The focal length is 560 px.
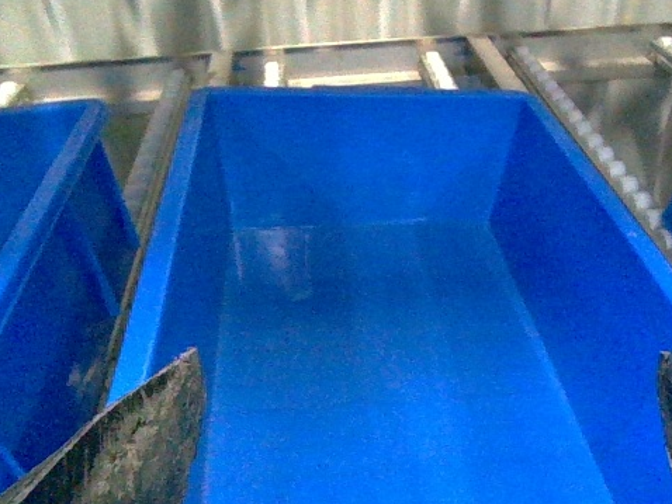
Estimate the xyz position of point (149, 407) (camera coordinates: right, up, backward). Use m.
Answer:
(-0.028, -0.024, -0.087)

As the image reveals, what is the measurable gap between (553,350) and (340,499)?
9.28 inches

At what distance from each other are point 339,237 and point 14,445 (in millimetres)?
399

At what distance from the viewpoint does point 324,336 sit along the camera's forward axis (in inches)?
21.68

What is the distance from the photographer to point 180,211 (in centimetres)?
43.8

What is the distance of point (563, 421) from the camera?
1.522ft

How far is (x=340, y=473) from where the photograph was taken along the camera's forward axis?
43.9cm

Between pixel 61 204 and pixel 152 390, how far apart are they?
1.238ft

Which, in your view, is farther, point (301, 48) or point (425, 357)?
point (301, 48)

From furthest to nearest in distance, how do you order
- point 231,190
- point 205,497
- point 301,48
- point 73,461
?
point 301,48 > point 231,190 > point 205,497 > point 73,461

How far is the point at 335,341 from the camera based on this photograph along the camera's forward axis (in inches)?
21.50

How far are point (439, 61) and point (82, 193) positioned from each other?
2.183 feet

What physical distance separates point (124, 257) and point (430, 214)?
34.8 centimetres

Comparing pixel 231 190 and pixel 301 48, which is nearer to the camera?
pixel 231 190

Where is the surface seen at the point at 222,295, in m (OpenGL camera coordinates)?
(-0.115, -0.045, -0.589)

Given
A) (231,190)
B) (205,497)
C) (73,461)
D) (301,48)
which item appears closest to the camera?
(73,461)

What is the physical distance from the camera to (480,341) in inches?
21.37

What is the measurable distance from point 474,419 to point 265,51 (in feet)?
2.48

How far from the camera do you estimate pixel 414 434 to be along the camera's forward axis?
1.529 ft

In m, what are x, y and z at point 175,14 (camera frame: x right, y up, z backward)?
(-0.273, 0.405, -0.971)

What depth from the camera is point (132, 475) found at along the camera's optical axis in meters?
0.08

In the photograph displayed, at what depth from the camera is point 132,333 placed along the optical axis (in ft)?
1.07

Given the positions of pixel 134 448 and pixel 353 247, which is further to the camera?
pixel 353 247
